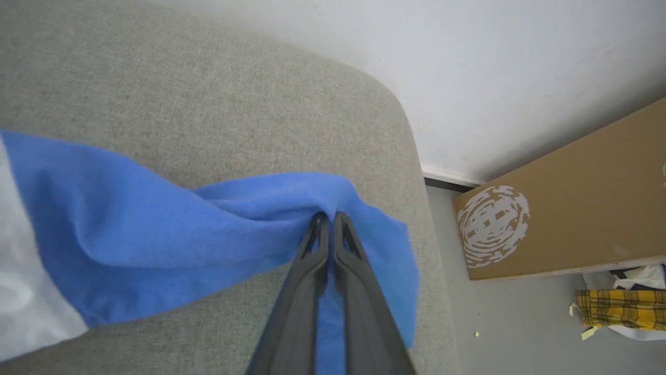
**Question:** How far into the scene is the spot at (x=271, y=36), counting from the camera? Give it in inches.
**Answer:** 13.5

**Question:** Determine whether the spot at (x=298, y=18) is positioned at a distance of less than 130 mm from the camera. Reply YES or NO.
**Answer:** NO

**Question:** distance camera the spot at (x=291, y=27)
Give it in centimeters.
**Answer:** 33.2

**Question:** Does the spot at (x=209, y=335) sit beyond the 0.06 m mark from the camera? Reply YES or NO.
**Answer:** YES

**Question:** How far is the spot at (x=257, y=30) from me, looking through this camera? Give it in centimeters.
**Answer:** 33.5

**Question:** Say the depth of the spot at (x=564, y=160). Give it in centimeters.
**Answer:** 51.8

